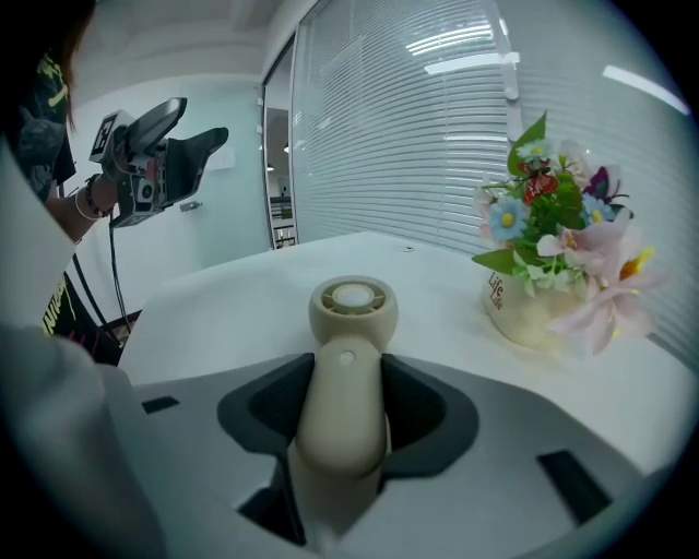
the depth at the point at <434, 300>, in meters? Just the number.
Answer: 0.202
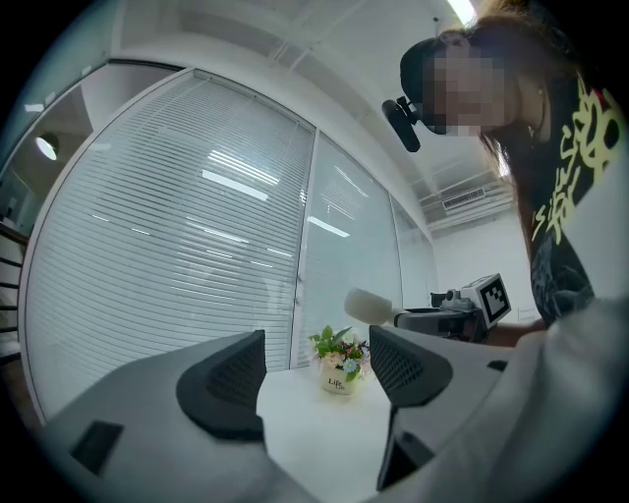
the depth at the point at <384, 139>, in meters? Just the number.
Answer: 1.893
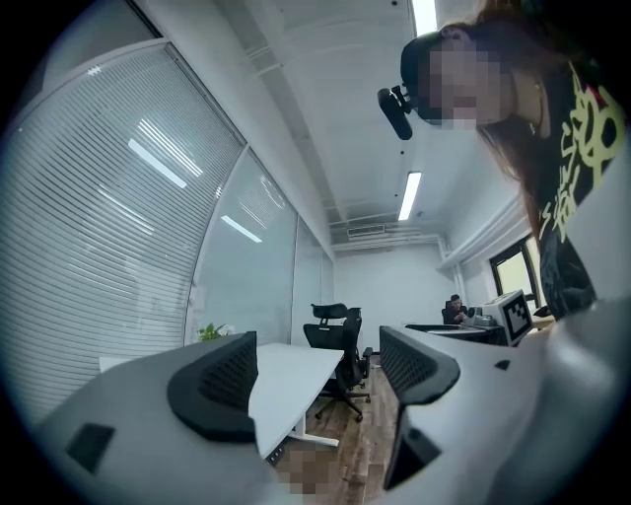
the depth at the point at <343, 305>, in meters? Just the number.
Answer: 1.230
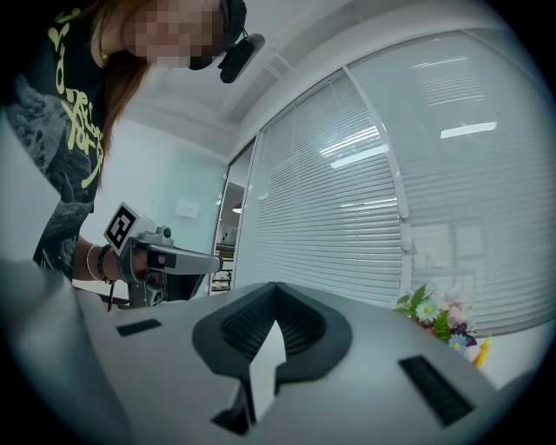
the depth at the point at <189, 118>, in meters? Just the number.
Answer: 1.669
